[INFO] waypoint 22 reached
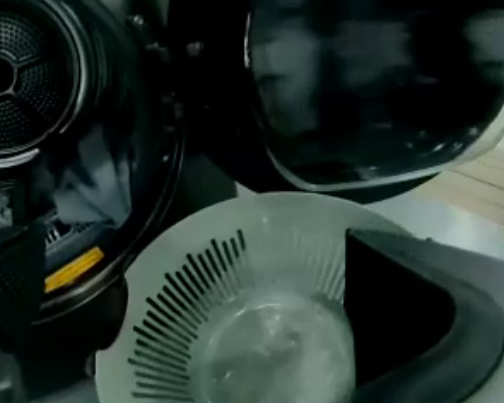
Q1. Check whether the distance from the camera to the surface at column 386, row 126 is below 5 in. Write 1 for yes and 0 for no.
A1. 0

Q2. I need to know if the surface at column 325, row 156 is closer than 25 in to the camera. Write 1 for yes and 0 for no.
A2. 1

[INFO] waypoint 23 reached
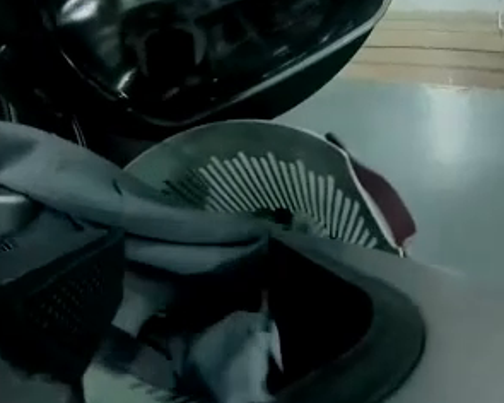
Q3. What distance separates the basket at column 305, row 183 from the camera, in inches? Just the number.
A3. 13.7

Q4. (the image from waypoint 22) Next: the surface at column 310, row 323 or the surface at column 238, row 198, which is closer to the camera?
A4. surface at column 238, row 198

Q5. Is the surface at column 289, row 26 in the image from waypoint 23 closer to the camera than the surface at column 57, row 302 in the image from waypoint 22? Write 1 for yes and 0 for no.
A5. 1

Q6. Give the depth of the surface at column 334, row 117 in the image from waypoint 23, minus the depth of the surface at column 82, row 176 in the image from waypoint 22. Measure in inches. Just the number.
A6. 11.4

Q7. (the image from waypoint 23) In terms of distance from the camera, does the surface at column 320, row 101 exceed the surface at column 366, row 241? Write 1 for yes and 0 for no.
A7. 1

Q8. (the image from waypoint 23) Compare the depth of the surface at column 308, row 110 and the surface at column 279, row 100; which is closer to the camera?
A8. surface at column 279, row 100

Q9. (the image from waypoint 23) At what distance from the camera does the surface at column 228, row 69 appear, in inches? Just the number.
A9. 9.0

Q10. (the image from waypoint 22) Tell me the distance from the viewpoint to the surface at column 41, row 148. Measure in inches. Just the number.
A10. 21.1

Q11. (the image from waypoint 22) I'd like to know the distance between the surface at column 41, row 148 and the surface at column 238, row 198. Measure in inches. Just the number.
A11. 22.7

